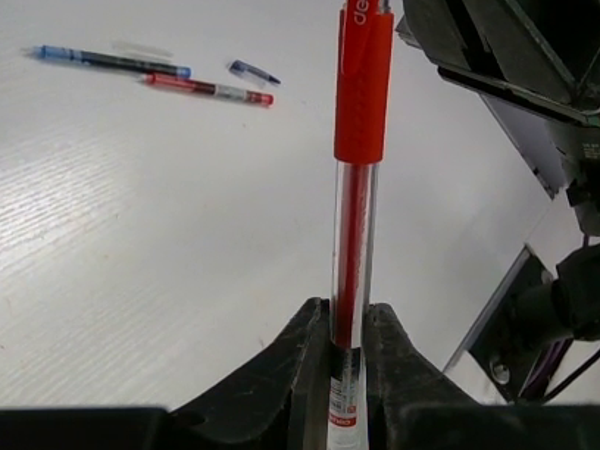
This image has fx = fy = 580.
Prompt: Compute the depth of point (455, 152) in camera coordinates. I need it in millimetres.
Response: 679

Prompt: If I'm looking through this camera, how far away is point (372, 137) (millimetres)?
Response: 111

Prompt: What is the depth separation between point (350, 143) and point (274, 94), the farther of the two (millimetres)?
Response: 432

